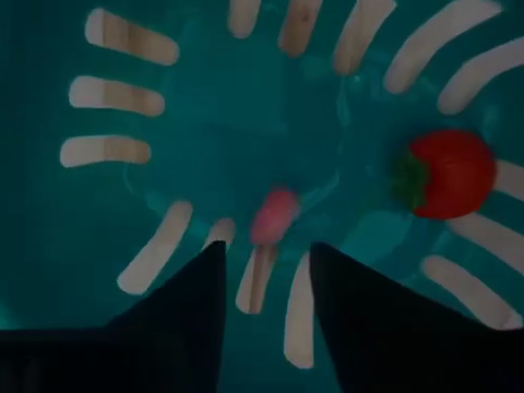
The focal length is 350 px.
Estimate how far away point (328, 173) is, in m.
0.179
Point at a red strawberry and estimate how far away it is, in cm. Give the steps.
Position in the image: (448, 173)
Endpoints: (444, 130), (444, 219)
Size in the image = 219 - 130 = 89 px
True size: about 4.3 cm
Distance from the camera = focal length * true size / size in the image = 350 * 4.3 / 89 = 16.9 cm
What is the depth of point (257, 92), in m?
0.174
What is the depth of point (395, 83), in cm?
16.4
